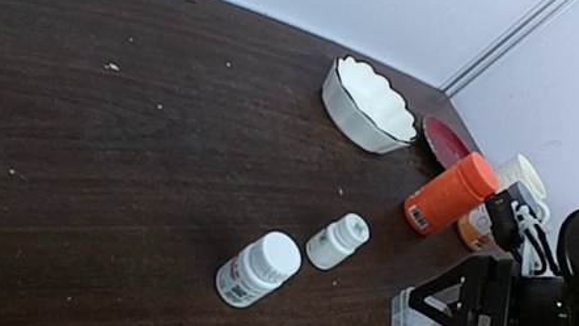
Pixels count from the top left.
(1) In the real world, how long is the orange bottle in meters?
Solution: A ruler laid along the orange bottle would read about 0.114 meters.
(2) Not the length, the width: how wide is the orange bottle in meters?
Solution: The real width of the orange bottle is roughly 0.050 meters.
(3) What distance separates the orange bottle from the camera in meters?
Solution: From where the picture was taken, the orange bottle is about 0.454 meters away.
